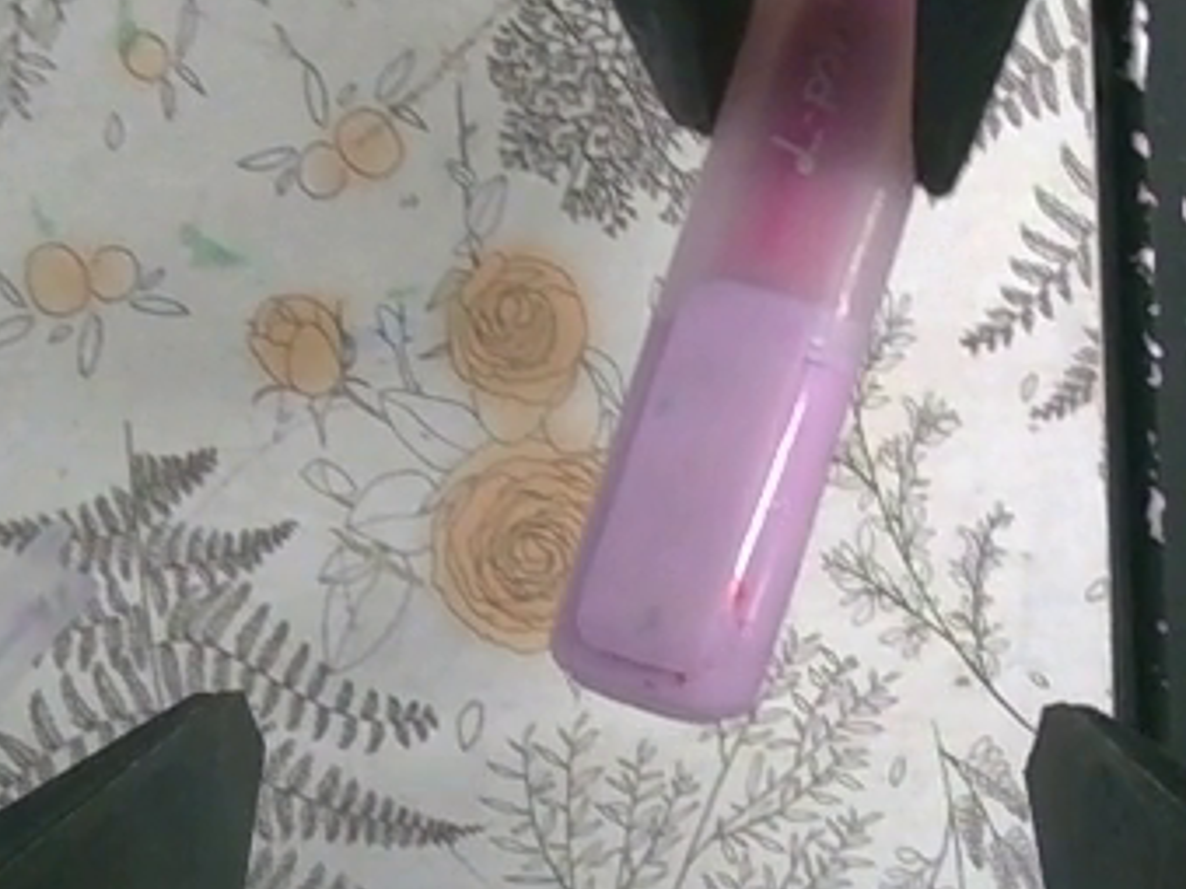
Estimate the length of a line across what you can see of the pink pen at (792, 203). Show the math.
True size ~ 2.2 cm
Opposite edges: (700, 174), (897, 236)
Size in pixels = sqrt((897 - 700)**2 + (236 - 174)**2) = 207 px
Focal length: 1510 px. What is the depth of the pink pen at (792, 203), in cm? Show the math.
Distance = focal length * true size / size in pixels = 1510 * 2.2 / 207 = 16.0 cm
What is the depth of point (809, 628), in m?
0.293
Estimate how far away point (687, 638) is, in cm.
15.3
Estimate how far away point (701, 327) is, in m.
0.159
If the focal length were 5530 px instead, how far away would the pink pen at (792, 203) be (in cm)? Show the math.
Distance = focal length * true size / size in pixels = 5530 * 2.2 / 207 = 58.8 cm
